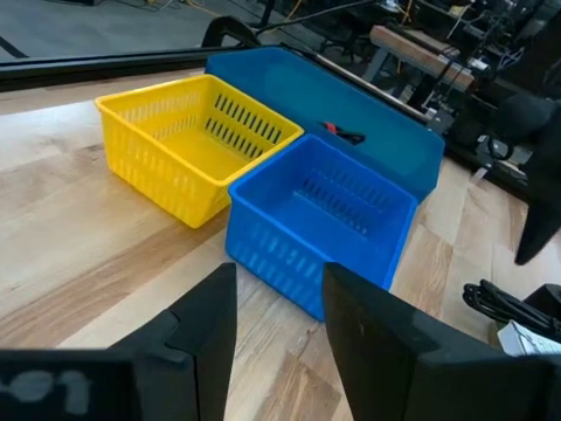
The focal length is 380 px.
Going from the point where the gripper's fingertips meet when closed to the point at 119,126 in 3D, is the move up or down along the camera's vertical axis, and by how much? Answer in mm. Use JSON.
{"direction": "up", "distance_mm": 77}

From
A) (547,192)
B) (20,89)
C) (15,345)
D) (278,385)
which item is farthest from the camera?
(20,89)

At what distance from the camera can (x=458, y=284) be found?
37.0 cm

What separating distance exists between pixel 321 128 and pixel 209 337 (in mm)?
312

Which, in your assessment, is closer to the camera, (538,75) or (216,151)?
(216,151)

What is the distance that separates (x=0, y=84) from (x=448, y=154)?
645mm

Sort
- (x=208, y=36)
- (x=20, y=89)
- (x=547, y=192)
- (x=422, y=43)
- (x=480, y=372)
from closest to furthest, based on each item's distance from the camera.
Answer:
(x=480, y=372)
(x=547, y=192)
(x=20, y=89)
(x=208, y=36)
(x=422, y=43)

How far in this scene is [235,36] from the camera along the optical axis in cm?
64.4

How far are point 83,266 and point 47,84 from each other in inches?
8.85

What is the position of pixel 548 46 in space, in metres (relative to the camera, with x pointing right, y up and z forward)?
(0.358, 0.221, 0.538)

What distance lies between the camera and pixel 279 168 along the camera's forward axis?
314mm

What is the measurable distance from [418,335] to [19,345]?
182 millimetres

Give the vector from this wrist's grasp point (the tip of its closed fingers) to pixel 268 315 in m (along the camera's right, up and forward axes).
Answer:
(-0.009, -0.048, 0.136)

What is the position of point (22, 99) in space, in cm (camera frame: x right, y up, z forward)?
(-22.3, 9.6, 30.8)

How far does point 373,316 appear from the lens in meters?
0.074

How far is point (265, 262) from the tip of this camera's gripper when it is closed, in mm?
139

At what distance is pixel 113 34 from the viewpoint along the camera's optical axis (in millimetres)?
2814

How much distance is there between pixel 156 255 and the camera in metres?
0.244

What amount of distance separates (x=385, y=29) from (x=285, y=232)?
2064mm

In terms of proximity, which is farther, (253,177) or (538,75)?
(538,75)

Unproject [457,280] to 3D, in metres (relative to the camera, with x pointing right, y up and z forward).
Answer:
(0.168, -0.067, 0.375)

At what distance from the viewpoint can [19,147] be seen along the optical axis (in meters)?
0.263

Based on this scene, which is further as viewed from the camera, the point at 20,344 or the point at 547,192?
the point at 547,192

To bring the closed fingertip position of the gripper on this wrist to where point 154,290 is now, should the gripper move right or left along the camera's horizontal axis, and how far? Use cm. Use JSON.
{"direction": "left", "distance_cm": 7.7}

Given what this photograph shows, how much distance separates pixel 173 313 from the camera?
0.237 ft

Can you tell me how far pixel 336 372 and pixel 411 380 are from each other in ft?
0.612

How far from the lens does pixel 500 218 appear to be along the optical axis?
551mm
